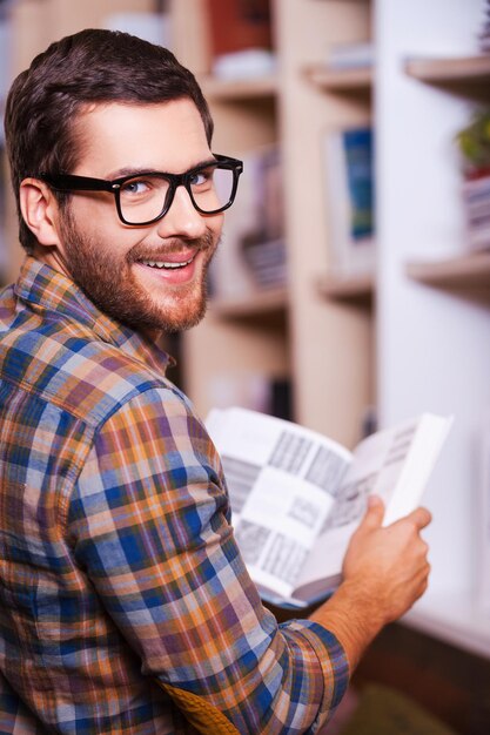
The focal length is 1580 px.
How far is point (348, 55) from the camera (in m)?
2.199
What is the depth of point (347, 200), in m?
2.248
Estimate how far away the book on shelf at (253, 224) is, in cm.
259.3
